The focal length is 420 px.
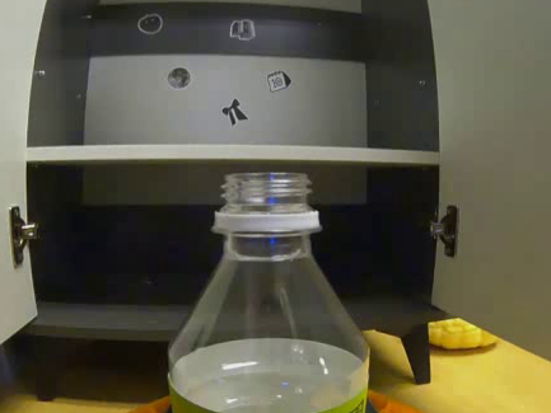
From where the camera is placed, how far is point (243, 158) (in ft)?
1.288

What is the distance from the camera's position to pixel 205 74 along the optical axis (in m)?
0.649

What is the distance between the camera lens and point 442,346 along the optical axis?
54.7 centimetres

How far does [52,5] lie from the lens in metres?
0.395

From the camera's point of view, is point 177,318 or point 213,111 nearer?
point 177,318

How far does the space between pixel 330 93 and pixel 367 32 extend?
0.153 m

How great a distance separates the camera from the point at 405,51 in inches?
21.05

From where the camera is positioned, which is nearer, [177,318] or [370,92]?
[177,318]

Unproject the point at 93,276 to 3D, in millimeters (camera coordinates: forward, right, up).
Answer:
(554, -270, -118)

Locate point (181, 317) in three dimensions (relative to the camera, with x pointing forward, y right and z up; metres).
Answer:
(0.424, -0.103, -0.138)

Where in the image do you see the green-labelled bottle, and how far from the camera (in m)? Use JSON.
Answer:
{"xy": [271, 404], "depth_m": 0.092}

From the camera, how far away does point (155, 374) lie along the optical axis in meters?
0.502

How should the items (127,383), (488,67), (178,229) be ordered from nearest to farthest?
(488,67), (127,383), (178,229)

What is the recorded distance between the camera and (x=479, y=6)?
334 mm

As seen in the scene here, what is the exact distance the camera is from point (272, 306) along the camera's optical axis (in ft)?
0.347

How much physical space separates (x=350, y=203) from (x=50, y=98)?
0.493 metres

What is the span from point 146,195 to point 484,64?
51.5 centimetres

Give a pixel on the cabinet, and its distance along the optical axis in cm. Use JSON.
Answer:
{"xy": [232, 150], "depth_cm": 39.0}

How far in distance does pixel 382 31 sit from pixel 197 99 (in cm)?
33.9
